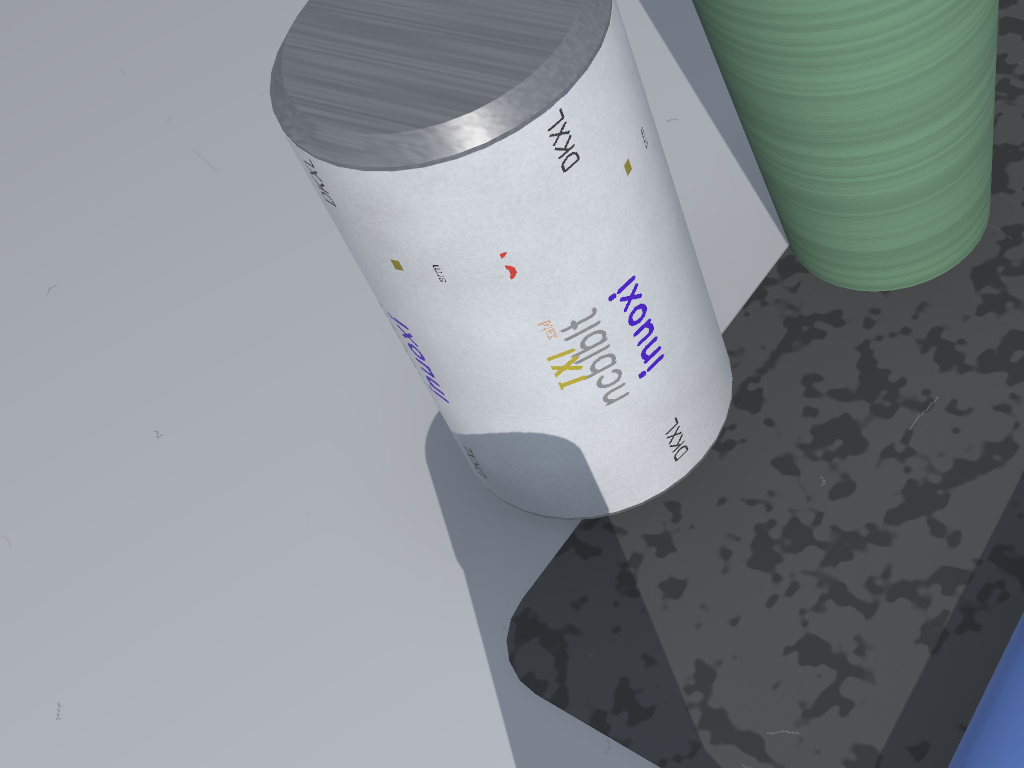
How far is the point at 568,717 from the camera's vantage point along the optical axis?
333mm

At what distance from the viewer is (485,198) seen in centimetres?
27.8

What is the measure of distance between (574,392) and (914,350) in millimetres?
90

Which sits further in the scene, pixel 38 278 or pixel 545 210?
pixel 38 278

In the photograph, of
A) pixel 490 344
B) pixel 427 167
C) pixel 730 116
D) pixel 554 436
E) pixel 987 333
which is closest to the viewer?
pixel 427 167

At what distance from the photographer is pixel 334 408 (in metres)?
0.406

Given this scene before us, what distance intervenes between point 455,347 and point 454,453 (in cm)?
7.6

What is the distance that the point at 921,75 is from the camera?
318 mm

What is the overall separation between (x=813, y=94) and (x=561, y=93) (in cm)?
7.3

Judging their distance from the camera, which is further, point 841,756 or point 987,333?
point 987,333

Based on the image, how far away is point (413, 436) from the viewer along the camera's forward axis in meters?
0.393

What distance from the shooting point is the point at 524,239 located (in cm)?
28.7

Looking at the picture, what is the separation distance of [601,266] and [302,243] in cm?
16.7

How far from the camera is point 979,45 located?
1.064 feet

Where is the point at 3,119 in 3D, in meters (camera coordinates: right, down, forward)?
(-0.170, -0.088, 0.530)

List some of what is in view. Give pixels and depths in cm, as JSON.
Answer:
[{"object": "can", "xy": [516, 236], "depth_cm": 28.7}]

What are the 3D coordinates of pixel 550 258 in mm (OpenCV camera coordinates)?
(7, -23, 293)

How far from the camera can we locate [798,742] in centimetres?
31.4
